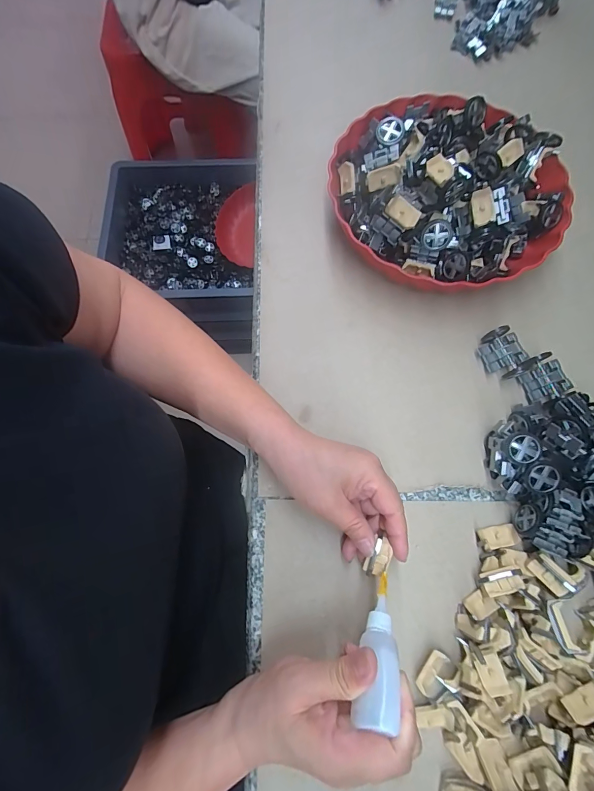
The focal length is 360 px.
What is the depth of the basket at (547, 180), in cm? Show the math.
Opposite edges: (328, 193), (574, 193)
Actual span ≈ 26.1 cm
Span in the image = 574 - 328 = 246 px
Distance from the camera = focal length × actual span / span in the image = 360 × 26.1 / 246 = 38.2 cm
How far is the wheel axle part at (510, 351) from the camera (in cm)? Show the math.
Opposite edges: (484, 335), (516, 373)
Actual span ≈ 5.0 cm
Span in the image = √((516 - 484)² + (373 - 335)²) = 50 px
Distance from the camera = focal length × actual span / span in the image = 360 × 5.0 / 50 = 36.0 cm
